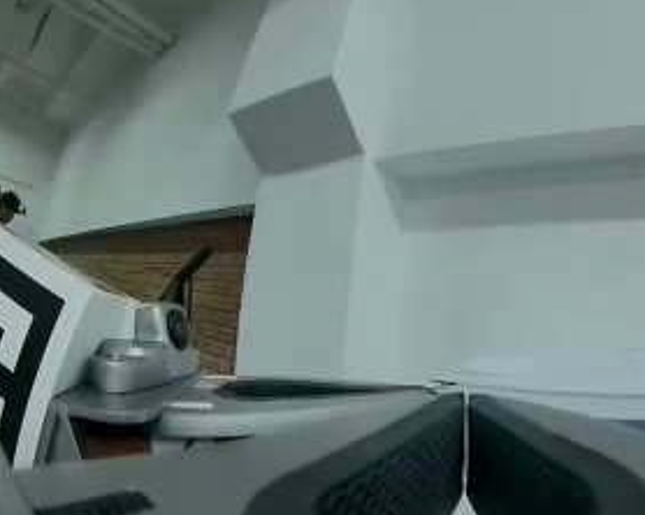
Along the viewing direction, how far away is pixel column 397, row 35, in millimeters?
914

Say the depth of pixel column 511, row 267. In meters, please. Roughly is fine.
0.73

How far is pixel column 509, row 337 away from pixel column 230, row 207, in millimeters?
1050

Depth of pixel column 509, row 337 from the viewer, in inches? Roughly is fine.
28

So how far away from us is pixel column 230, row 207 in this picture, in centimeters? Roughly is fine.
135

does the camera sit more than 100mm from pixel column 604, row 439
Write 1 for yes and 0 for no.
0

